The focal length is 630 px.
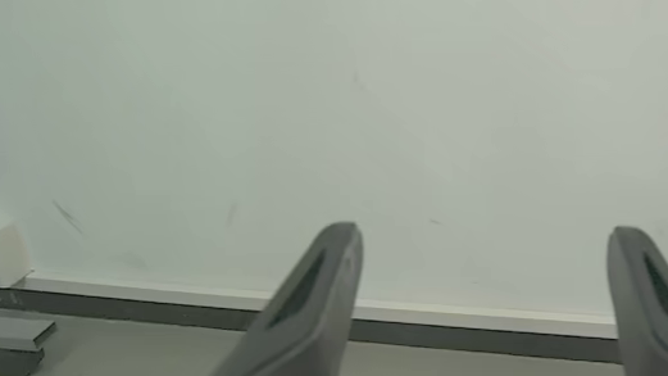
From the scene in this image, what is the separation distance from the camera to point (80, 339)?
3.353ft

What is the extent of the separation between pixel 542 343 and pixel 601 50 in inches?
15.23

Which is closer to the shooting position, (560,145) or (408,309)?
(560,145)

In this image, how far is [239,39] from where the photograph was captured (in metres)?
0.765

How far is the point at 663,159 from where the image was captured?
0.618 m

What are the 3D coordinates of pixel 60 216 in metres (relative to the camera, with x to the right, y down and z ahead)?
(-0.377, 0.041, 1.005)

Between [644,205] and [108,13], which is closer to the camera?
[644,205]

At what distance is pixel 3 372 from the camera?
0.959 m

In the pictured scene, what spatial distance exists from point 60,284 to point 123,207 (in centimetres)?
19.5

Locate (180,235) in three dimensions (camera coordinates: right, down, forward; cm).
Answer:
(-20.4, 6.5, 93.4)

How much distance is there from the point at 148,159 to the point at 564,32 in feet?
1.834

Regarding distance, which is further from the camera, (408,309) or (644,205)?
(408,309)

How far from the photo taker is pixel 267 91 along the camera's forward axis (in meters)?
0.780

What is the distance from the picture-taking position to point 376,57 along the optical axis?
70.5 centimetres

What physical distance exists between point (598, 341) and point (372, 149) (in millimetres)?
373

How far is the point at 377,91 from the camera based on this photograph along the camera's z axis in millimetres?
723

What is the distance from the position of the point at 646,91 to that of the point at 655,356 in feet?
1.979

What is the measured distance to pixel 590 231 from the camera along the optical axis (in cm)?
68.7

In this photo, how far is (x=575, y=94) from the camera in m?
0.630

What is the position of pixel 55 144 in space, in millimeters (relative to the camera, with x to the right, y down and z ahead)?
(-360, -57, 946)

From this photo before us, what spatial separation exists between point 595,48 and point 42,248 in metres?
0.848
